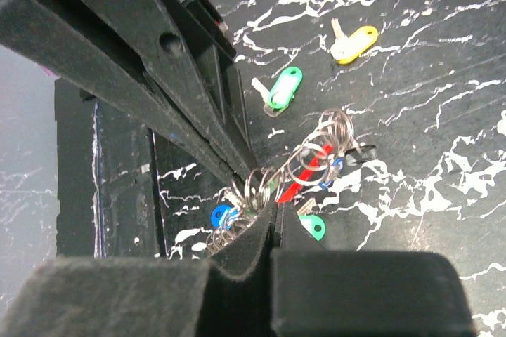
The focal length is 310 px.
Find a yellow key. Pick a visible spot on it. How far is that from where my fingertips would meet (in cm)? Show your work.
Where the fingertips would meet: pixel (278, 207), depth ≈ 14.9 cm
Yellow key: pixel (346, 50), depth ≈ 29.1 cm
Ahead = object depth − fingertip depth = 29.1 − 14.9 = 14.2 cm
Right of the fingertips ≈ 5.8 cm
Down from the fingertips ≈ -13.3 cm
Distance = √(ahead² + right² + down²) = √(14.2² + 5.8² + (-13.3)²) = 20.3 cm
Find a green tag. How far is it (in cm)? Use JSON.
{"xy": [282, 91], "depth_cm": 29.5}
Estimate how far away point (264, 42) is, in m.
0.325
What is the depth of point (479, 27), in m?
0.270
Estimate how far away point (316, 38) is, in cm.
31.0
